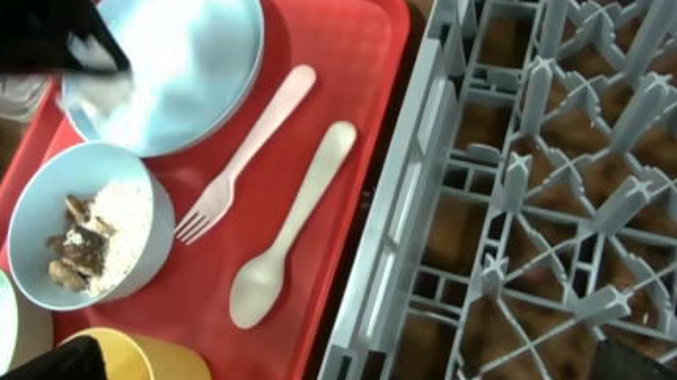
Prompt: Would the horizontal pixel coordinate of the centre be larger than that of the pale blue-white bowl at pixel x=91, y=164?
Response: yes

Prompt: Want the small yellow cup at pixel x=157, y=372 farther from the image centre? Push it from which side, left or right?
Response: right

Prompt: A stop to keep the small yellow cup at pixel x=157, y=372 from being shoved away by the gripper should go on which side of the small yellow cup at pixel x=157, y=372, left or right, in the camera's view?
Response: left

Prompt: If the picture were mirrored top-to-bottom, would the white fork at pixel x=211, y=208 then sit nearer the top edge than the small yellow cup at pixel x=157, y=372?
Response: no

Prompt: In OpenGL-style texture coordinates with v = 0 at the bottom of the image, which has the greater v, the small yellow cup at pixel x=157, y=372 or the white fork at pixel x=211, y=208?
Response: the white fork

Prompt: When the white fork at pixel x=211, y=208 is dragged toward the photo's centre, which side of it trails, left or right?
Response: left

